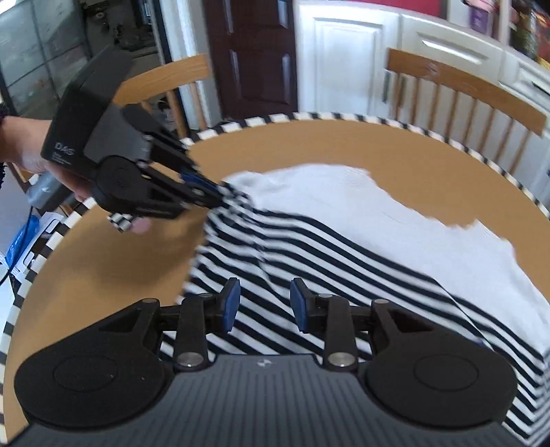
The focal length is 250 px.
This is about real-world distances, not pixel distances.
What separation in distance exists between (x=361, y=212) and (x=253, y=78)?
188.5 cm

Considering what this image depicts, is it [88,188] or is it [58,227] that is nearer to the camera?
[88,188]

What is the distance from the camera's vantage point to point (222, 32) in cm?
156.5

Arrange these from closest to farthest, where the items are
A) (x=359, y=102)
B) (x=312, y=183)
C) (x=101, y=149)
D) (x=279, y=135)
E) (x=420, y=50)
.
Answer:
(x=101, y=149) → (x=312, y=183) → (x=279, y=135) → (x=420, y=50) → (x=359, y=102)

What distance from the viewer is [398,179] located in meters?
0.30

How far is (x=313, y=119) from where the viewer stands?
426 millimetres

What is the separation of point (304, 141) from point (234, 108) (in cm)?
194.1

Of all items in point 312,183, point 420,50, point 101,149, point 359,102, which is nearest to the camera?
point 101,149

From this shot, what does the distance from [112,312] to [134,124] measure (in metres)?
0.17

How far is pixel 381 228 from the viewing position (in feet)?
0.77

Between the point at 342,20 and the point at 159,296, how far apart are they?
43.94 inches

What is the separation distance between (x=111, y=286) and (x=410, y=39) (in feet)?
3.70

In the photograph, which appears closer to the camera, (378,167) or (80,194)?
(80,194)

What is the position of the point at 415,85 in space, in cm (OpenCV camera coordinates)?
(38.3, -35.9, 50.0)

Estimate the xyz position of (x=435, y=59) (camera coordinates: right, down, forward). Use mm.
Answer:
(641, -629, 650)

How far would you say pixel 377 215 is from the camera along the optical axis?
0.25 metres

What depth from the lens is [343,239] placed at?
0.752 feet

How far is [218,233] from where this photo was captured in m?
0.25

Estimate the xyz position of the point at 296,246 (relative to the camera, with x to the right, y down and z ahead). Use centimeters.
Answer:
(2.7, 1.8, 22.9)

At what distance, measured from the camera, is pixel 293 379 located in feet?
0.17

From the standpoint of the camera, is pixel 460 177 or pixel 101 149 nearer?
pixel 101 149

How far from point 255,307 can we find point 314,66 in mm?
1125

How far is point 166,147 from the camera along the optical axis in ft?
0.72
